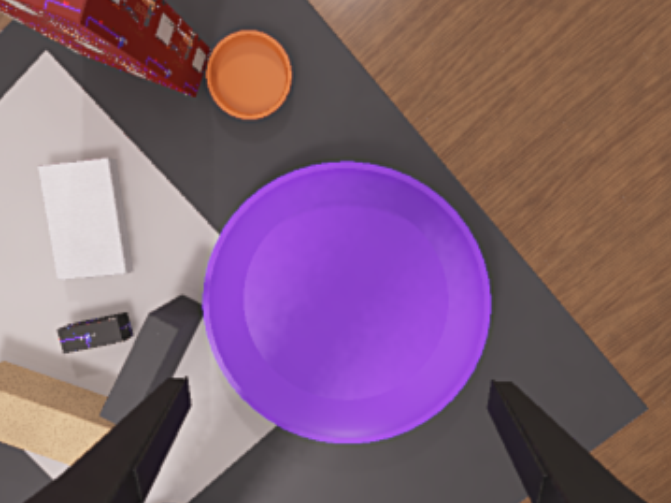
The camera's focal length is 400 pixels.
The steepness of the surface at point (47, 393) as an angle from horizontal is 90°.
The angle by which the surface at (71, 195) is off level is 0°.
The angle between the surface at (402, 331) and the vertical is 90°.
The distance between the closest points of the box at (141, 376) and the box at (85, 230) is 4.7 cm.
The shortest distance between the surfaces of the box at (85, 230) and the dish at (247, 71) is 10.0 cm.
